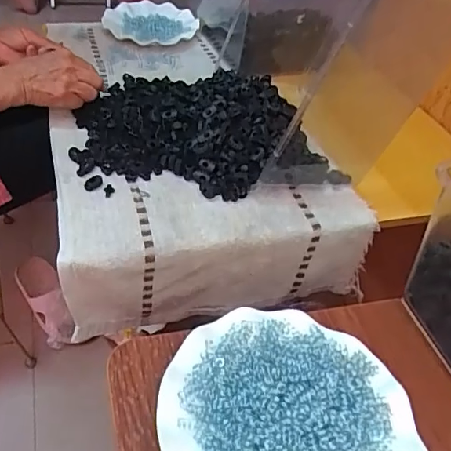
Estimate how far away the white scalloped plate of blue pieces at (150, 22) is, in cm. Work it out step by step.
Edges: (101, 22), (199, 22)
True size: about 19.4 cm
Size in pixels = 199 - 101 = 98 px
Focal length: about 470 px
Distance from the camera = focal length * true size / size in pixels = 470 * 19.4 / 98 = 93.0 cm
